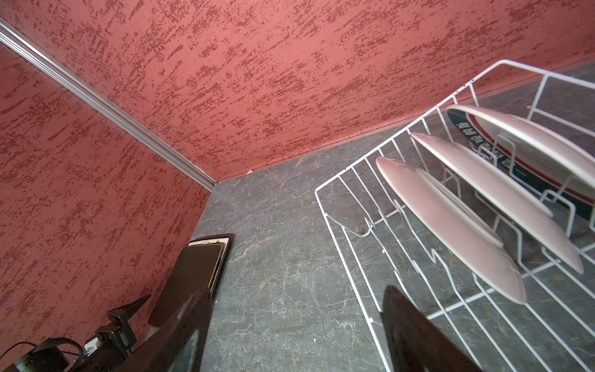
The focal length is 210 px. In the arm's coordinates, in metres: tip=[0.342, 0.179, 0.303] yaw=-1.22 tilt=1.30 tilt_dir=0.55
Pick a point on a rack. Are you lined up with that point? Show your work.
Rack: at (366, 198)
Where the gripper would land if lowered vertically: (420, 362)
Error right in the image ≈ -0.004 m
Error up in the image ≈ 0.252 m
Image right, in the arm's axes = (cos(yaw), sin(yaw)) = (cos(-1.22), sin(-1.22)) = (0.344, -0.939)
Image up, in the arm's axes = (-sin(yaw), cos(yaw)) = (0.939, 0.344)
Move = error right * image right + error up * image up = -0.004 * (0.344, -0.939) + 0.252 * (0.939, 0.344) = (0.235, 0.090) m
Goal = tip + move = (0.342, 0.179) + (0.235, 0.090) = (0.577, 0.269) m
Length of the move = sqrt(0.235^2 + 0.090^2) = 0.252 m
Lined up (within 0.02 m)? 0.252 >= 0.02, so no
